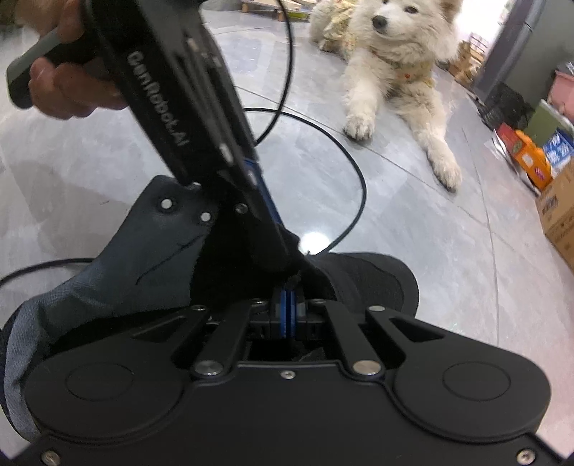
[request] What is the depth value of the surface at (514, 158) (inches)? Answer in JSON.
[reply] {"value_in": 24.7}
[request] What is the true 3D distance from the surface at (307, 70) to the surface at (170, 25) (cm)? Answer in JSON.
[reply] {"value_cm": 59.6}
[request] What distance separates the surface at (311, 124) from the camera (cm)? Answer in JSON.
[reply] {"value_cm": 39.0}
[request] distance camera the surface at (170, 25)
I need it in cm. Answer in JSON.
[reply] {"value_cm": 6.4}
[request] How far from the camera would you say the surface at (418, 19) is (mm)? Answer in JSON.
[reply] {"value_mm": 384}
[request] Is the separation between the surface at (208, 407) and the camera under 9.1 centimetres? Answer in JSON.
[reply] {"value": true}
